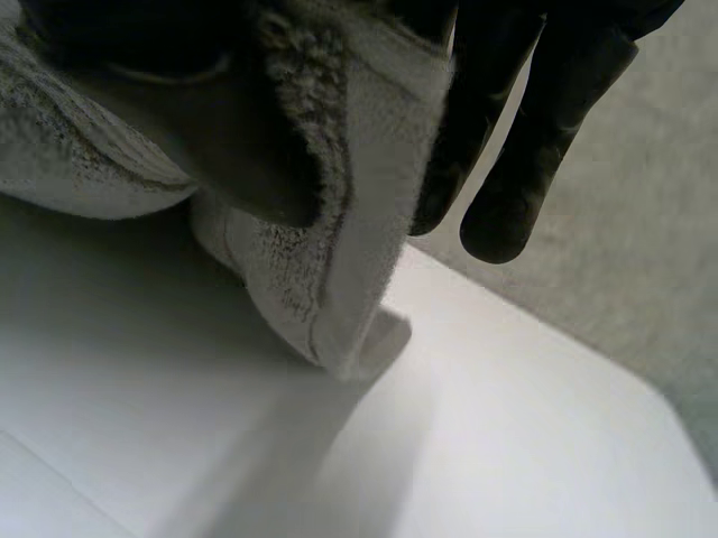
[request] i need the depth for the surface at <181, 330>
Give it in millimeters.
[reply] approximately 305 mm
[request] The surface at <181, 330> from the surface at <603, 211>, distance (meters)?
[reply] approximately 0.528 m
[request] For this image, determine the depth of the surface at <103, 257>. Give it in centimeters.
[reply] approximately 33.1 cm
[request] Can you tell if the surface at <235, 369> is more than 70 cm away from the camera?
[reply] nope
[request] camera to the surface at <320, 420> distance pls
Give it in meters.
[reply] approximately 0.299 m
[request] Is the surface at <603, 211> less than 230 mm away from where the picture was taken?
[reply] nope
